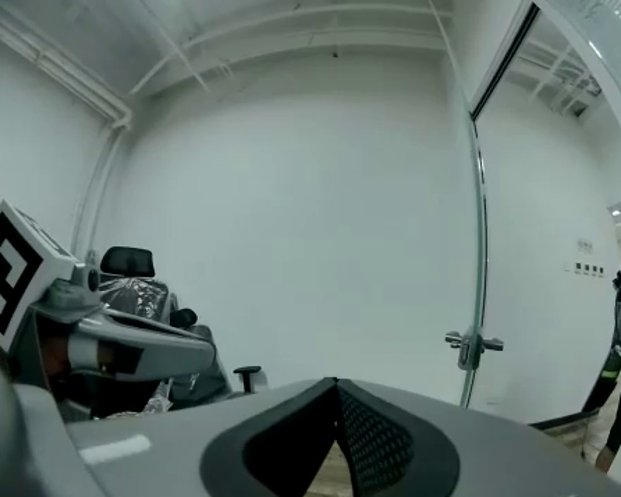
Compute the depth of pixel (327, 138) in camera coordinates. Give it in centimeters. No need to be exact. 147 centimeters
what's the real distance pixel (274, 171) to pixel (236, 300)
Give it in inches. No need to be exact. 37 inches
